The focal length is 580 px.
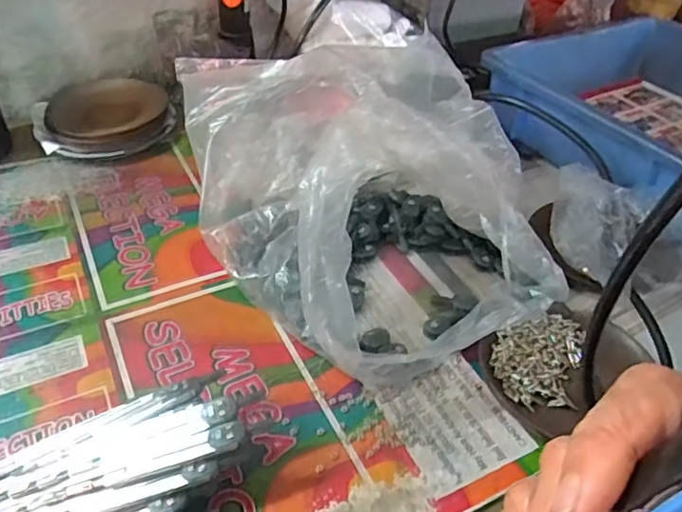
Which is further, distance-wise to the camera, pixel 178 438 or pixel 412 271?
pixel 412 271

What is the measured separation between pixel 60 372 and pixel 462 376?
261mm

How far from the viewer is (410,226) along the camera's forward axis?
483mm

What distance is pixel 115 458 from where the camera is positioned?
0.996ft

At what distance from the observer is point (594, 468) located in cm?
14.3

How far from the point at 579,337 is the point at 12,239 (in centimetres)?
44.0

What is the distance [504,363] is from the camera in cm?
37.6

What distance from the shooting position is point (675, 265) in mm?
475

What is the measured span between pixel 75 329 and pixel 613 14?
74.0cm

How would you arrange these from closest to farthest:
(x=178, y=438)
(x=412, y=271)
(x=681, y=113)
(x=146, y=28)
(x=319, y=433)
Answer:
(x=178, y=438) < (x=319, y=433) < (x=412, y=271) < (x=146, y=28) < (x=681, y=113)

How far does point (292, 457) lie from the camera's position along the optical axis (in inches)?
13.21

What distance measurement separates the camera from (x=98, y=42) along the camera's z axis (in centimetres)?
61.1

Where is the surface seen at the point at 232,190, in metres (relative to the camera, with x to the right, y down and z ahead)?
(-0.089, -0.053, 0.480)

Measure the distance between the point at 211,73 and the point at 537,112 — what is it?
1.027 feet

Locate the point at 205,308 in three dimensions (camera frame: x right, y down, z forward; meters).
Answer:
(-0.097, 0.038, 0.419)

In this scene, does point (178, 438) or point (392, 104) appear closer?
point (178, 438)

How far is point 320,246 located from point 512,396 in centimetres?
15.0

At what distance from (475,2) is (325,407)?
622 mm

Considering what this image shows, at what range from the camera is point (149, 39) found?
2.074 ft

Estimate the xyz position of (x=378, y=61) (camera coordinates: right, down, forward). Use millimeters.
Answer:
(34, -176, 530)

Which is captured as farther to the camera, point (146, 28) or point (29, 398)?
point (146, 28)

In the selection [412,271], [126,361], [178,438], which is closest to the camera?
[178,438]

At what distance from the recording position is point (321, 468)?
331 mm
